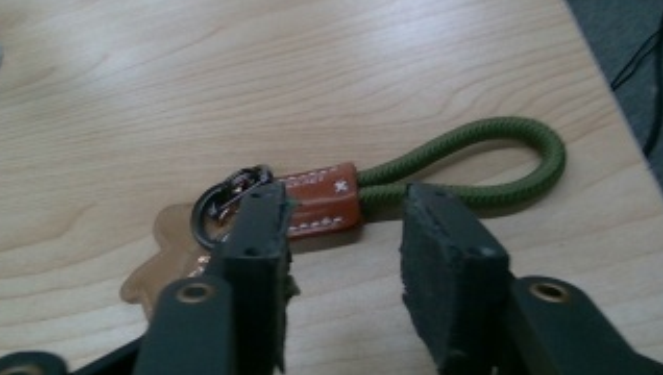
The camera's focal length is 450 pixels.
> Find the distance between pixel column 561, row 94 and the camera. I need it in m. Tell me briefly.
Close to 0.161 m.
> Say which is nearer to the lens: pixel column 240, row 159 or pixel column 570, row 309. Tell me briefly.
It's pixel column 570, row 309.
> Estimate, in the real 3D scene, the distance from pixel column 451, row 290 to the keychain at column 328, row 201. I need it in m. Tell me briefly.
About 0.073 m apart.
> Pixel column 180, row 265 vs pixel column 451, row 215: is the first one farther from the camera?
Yep
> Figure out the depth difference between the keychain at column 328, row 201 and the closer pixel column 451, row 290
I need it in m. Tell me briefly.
Around 0.069 m, I think.
